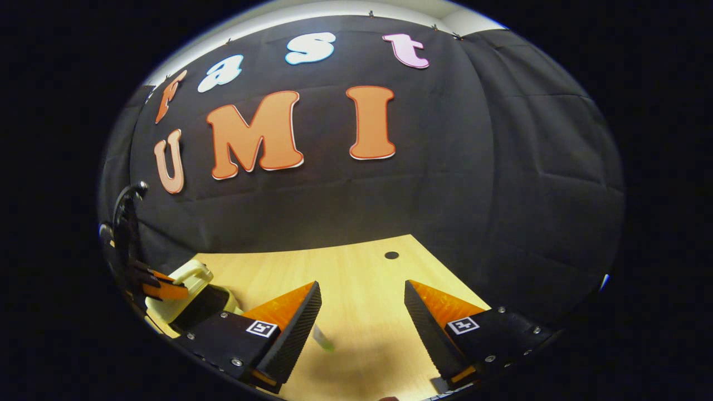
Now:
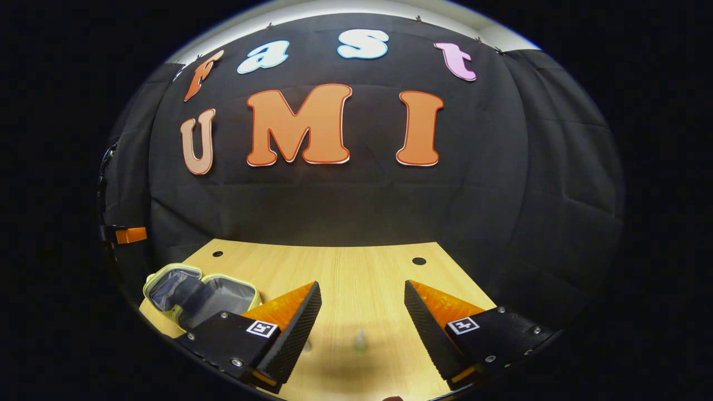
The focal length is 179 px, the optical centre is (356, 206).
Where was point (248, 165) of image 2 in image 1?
[214, 179]
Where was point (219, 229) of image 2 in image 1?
[200, 244]
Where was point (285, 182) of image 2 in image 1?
[249, 191]
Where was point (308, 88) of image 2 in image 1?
[259, 99]
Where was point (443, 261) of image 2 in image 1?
[417, 253]
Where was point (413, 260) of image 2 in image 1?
[385, 255]
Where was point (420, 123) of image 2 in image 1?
[371, 117]
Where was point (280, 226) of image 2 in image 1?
[252, 234]
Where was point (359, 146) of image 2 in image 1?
[311, 147]
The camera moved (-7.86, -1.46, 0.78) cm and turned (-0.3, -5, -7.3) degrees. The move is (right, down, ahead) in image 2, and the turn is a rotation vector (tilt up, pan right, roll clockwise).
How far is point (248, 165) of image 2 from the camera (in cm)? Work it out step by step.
In image 1: (214, 179)
Lens distortion: too large to triangulate
Estimated depth ≈ 55.1 cm
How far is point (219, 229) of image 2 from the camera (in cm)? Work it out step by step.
In image 1: (200, 244)
Lens distortion: too large to triangulate
Estimated depth ≈ 66.6 cm
